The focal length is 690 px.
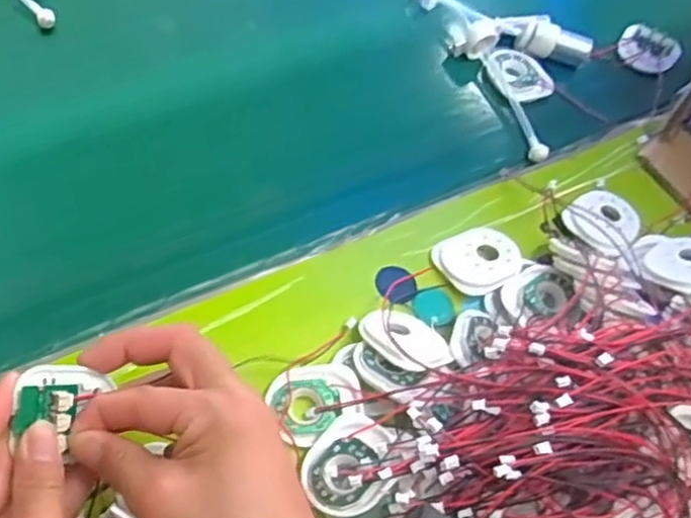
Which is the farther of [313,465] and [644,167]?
[644,167]

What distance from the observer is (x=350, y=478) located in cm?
37.6

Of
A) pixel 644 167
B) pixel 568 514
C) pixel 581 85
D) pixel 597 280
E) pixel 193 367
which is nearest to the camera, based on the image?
pixel 193 367

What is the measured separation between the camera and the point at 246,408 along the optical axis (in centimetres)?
29.1

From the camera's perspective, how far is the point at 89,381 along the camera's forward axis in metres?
0.316

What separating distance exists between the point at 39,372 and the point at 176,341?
0.066m

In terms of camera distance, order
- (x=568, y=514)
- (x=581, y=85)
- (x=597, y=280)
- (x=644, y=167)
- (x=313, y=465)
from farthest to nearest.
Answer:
(x=581, y=85) → (x=644, y=167) → (x=597, y=280) → (x=313, y=465) → (x=568, y=514)

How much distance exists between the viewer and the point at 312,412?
411 mm

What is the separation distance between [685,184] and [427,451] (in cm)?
36.7

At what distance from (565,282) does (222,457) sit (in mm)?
305

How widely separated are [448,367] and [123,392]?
211 millimetres

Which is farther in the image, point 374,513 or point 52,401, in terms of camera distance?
point 374,513

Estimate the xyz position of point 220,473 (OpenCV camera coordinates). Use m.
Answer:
(-0.051, 0.089, 0.271)

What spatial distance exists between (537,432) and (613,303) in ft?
0.443

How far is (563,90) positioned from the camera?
0.688 metres

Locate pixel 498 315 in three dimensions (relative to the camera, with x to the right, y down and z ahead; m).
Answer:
(0.097, 0.041, 0.485)

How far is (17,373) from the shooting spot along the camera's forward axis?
0.294m

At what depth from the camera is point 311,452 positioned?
39.4cm

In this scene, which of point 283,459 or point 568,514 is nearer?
point 283,459

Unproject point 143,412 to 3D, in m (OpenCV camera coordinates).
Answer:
(-0.091, 0.070, 0.295)

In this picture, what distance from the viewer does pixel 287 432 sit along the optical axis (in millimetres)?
400

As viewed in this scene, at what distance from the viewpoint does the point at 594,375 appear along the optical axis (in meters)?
0.386

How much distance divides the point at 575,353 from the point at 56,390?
274mm
